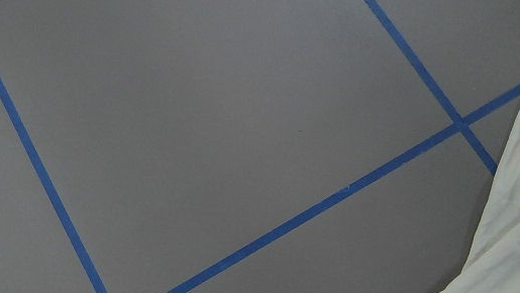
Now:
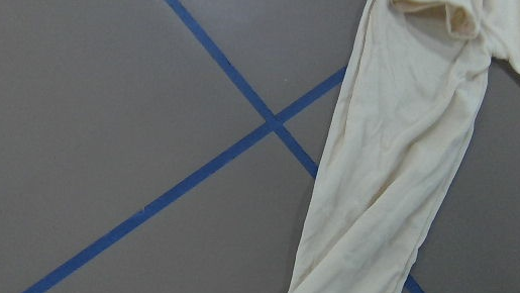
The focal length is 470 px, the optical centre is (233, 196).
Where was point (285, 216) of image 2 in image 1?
[465, 204]
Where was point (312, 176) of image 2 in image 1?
[491, 173]
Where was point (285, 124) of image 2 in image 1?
[470, 126]
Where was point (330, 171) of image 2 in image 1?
[509, 170]
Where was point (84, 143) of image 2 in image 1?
[303, 130]
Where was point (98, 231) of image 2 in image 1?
[313, 200]
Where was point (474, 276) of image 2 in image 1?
out of view
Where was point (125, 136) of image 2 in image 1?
[336, 127]
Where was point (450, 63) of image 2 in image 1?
out of view
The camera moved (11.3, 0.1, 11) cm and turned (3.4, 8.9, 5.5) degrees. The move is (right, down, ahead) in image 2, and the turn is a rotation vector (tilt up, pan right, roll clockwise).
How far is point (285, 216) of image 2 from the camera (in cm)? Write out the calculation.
Same point in image 1: (465, 204)
Lens distortion: small
Corrected for the turn = (465, 204) rotated by (-3.4, -8.9, -5.5) degrees = (381, 213)
Disparity in x = 381 - 285 = 96 px
Pixels from centre = 381 - 233 = 148 px
Depth = (focal length · move right - pixels from centre · move ahead) / disparity = (470 · 11.3 - 148 · 11) / 96 = (5311 - 1628) / 96 = 3683 / 96 = 38.4 cm
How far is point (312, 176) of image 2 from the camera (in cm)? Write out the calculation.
Same point in image 1: (491, 173)
Lens distortion: small
Corrected for the turn = (491, 173) rotated by (-3.4, -8.9, -5.5) degrees = (401, 182)
Disparity in x = 401 - 312 = 89 px
Pixels from centre = 401 - 233 = 168 px
Depth = (focal length · move right - pixels from centre · move ahead) / disparity = (470 · 11.3 - 168 · 11) / 89 = (5311 - 1848) / 89 = 3463 / 89 = 38.9 cm
